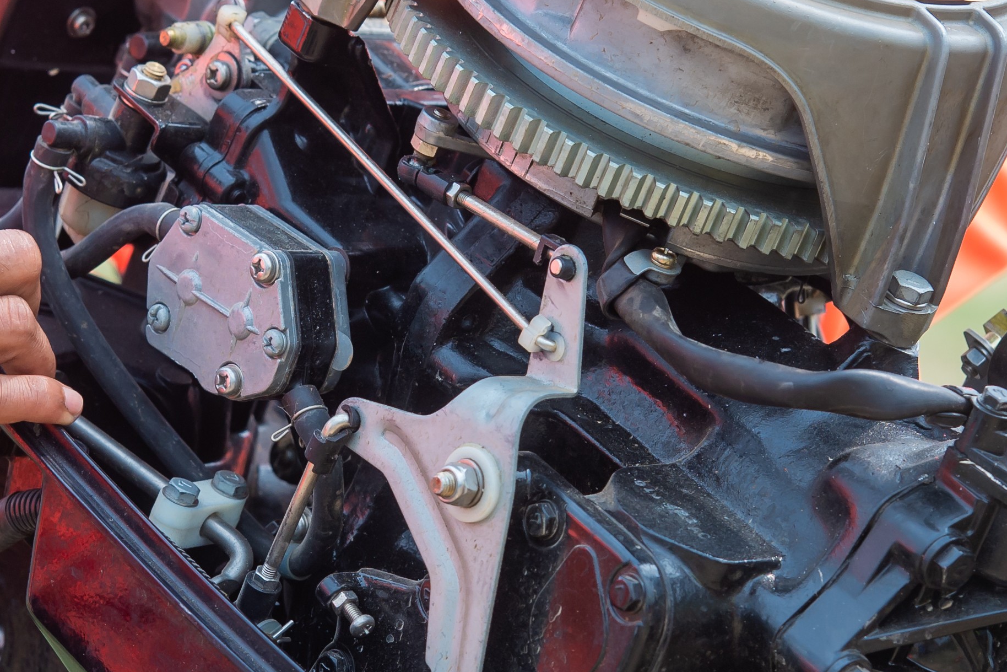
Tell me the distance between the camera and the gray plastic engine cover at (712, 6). About 941mm from the camera.
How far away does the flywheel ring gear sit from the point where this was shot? It's 973mm away.
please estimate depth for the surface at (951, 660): 965mm from the camera.
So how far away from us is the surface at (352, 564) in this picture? 1034mm.
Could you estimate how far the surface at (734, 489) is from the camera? 995mm, roughly.
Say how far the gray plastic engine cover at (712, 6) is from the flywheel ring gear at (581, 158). It's about 57mm.
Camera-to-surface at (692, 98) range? Approximately 965mm.
